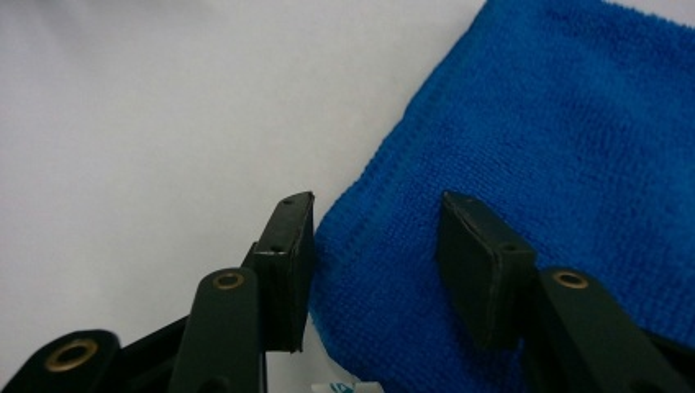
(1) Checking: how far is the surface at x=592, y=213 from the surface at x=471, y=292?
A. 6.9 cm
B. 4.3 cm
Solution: B
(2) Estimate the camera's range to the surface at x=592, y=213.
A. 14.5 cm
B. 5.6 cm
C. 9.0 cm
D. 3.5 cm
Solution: C
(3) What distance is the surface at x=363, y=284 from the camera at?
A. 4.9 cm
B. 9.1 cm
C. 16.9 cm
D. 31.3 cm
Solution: B
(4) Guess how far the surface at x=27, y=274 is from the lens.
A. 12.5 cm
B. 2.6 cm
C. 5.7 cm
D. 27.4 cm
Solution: A
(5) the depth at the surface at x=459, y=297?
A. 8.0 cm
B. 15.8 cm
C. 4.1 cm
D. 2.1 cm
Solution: A
